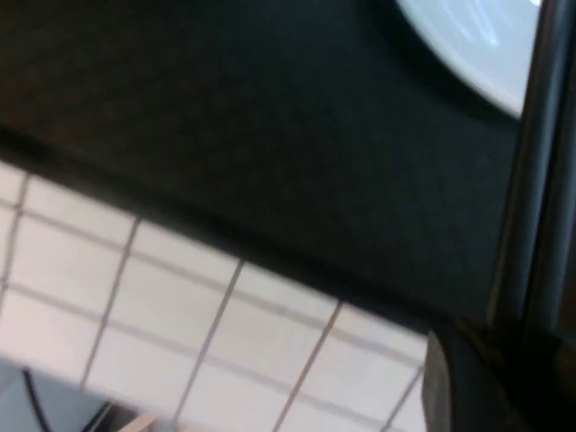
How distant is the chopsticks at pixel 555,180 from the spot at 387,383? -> 178 millimeters
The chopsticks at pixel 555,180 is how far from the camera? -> 93 millimeters
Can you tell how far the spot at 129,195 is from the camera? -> 226 millimeters
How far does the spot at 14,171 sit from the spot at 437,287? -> 184 millimeters
